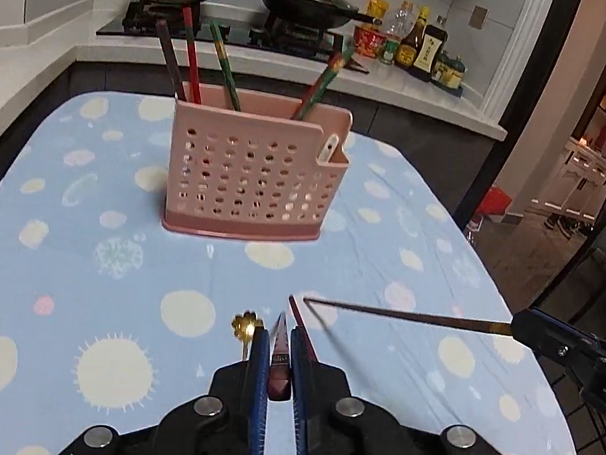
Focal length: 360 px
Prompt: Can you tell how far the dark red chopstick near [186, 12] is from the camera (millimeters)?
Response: Estimated at 291 millimeters.

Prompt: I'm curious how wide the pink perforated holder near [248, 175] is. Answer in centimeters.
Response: The pink perforated holder near [248, 175]: about 17.9 centimeters.

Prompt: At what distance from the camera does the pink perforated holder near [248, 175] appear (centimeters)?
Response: About 34.6 centimeters.

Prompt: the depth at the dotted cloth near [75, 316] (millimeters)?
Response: 269 millimeters, roughly.

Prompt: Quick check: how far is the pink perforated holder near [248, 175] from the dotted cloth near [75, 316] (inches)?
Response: It comes to 8.2 inches.

